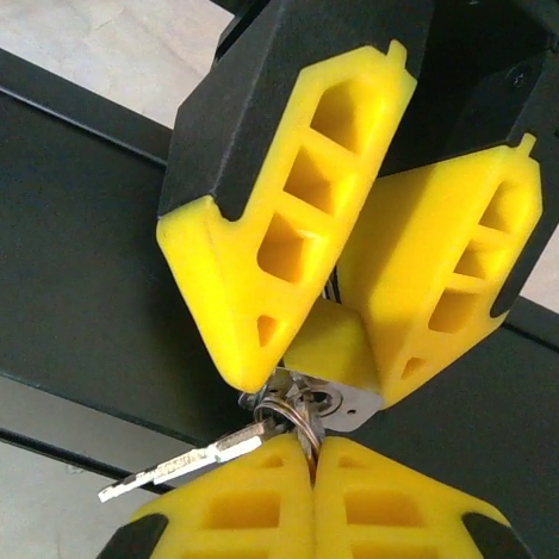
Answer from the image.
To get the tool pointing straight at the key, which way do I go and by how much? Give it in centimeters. The lateral and vertical move bringing the gripper in line with the key is 1.3 cm to the left and 0.5 cm up.
